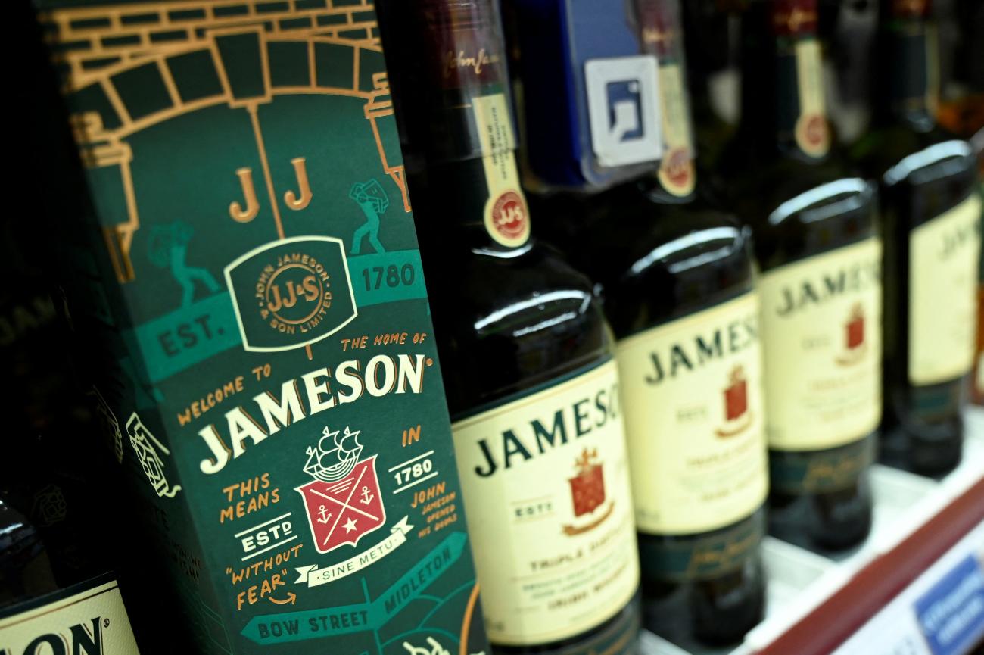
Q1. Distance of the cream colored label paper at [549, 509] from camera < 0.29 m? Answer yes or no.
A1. No

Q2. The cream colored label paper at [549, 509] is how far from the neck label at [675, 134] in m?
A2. 0.174

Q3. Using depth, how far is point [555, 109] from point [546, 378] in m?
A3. 0.110

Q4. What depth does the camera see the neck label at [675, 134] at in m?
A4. 0.462

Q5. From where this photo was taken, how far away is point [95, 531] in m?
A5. 0.346

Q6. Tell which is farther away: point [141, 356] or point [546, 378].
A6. point [546, 378]

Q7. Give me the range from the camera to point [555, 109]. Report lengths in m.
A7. 0.422

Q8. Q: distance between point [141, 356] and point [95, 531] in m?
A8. 0.081

